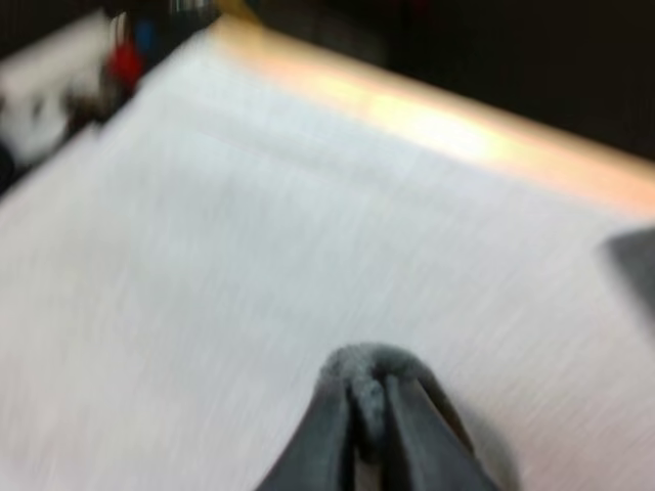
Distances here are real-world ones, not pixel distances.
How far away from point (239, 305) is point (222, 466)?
0.433 feet

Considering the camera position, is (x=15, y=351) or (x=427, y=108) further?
(x=427, y=108)

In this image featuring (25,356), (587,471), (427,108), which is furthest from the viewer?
(427,108)

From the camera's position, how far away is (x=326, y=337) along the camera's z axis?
50.2 centimetres

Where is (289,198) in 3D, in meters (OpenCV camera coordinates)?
(-0.043, -0.053, 0.581)

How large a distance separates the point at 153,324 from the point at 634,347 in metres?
0.380

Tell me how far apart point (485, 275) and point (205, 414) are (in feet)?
0.823

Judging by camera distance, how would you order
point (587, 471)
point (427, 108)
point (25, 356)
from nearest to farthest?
point (587, 471) < point (25, 356) < point (427, 108)

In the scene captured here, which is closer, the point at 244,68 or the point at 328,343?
the point at 328,343

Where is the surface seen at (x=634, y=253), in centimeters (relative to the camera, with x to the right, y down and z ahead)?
(24.5, -0.2, 51.5)

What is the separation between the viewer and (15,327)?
52.8cm

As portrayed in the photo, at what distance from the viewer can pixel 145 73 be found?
693mm

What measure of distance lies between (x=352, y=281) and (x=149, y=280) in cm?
17.7

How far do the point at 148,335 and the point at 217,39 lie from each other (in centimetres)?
36.9

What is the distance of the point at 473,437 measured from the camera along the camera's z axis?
0.448 meters

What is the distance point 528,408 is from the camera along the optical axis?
1.496 feet

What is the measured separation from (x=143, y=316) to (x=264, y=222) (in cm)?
13.3

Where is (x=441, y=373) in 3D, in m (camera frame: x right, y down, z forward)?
(0.081, 0.091, 0.477)

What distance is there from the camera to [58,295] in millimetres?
543

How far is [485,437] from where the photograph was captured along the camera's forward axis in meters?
0.448

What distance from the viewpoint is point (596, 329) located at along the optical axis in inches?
19.11

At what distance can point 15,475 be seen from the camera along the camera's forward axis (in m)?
0.462
